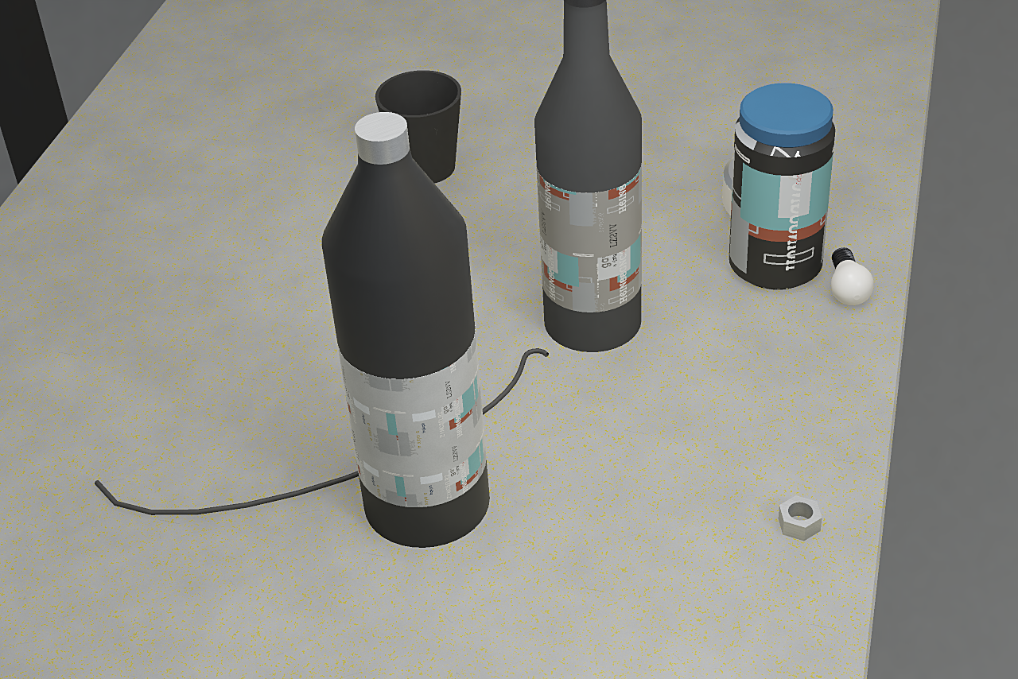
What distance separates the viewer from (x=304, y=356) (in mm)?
1258

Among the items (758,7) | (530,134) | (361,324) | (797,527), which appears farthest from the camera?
(758,7)

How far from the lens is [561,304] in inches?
48.21

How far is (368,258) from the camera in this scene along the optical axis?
3.115 ft

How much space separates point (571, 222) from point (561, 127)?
0.08m

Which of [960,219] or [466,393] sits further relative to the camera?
[960,219]

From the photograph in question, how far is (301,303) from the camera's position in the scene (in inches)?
51.45

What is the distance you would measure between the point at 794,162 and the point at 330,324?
38.1 centimetres

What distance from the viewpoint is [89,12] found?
359.2cm

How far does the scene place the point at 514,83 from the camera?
1.54m

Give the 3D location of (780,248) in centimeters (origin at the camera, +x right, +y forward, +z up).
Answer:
(20.9, 125.4, 7.0)

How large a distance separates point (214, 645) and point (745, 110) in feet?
1.78

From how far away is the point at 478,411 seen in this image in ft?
3.49

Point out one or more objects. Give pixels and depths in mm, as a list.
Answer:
- bottle [407,343]: 983 mm
- bulb [850,278]: 1249 mm

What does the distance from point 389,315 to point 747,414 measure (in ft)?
1.10

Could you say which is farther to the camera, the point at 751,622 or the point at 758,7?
the point at 758,7

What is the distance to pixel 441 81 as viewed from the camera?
1414mm

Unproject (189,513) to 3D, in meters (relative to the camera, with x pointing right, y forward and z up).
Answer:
(-0.222, 1.135, -0.121)
